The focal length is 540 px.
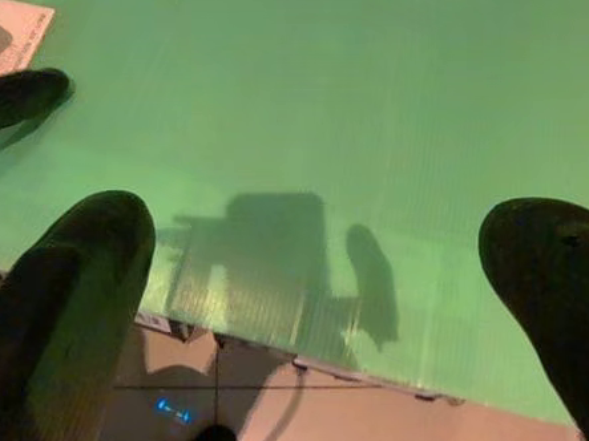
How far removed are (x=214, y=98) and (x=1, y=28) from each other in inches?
5.31

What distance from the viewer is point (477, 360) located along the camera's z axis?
0.846 feet

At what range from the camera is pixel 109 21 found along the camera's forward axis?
310 millimetres

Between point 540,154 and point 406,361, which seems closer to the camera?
point 406,361

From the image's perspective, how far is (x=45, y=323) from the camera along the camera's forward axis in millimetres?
63

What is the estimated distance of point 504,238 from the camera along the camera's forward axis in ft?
0.305

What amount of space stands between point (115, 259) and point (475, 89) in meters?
0.278

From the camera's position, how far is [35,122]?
0.283 metres

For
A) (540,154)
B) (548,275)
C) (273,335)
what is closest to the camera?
(548,275)

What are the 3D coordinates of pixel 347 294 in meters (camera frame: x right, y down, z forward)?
(0.025, 0.035, 0.264)

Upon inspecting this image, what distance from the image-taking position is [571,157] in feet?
0.988

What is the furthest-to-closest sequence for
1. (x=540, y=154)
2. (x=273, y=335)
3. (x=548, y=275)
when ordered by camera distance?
(x=540, y=154) > (x=273, y=335) > (x=548, y=275)

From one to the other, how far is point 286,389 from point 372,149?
55.8 cm

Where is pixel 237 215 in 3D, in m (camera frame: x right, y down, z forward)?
(-0.029, -0.002, 0.274)

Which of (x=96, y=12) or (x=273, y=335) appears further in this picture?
(x=96, y=12)

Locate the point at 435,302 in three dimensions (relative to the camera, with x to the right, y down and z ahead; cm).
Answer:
(6.8, 3.9, 26.6)

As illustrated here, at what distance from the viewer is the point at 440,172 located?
0.291 meters

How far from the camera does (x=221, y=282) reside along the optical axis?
0.261 metres

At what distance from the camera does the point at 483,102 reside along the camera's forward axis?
30.9cm

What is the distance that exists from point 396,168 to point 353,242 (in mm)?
50

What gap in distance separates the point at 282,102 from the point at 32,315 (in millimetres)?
250

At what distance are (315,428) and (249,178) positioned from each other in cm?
57.1
